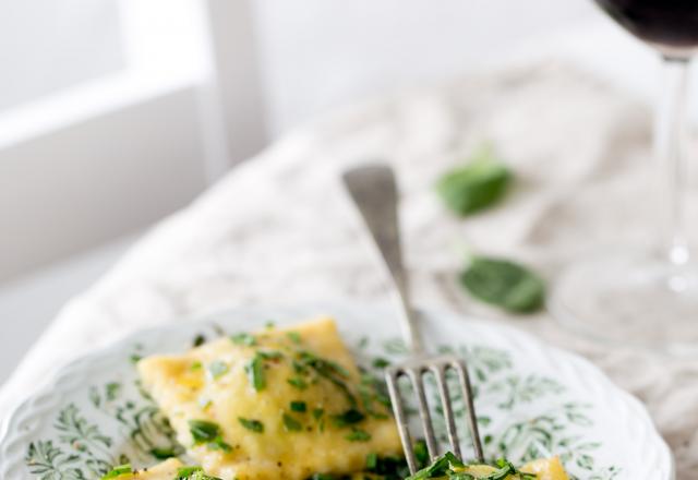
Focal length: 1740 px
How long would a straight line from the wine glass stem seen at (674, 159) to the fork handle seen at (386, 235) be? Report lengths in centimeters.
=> Best guess: 11.1 centimeters.
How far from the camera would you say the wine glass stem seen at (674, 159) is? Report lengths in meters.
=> The camera is 0.650 meters from the wine glass stem seen at (674, 159).
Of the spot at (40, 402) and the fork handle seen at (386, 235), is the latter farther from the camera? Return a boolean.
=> True
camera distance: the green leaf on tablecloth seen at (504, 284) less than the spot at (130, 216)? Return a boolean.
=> True
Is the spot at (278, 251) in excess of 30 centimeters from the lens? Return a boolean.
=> True
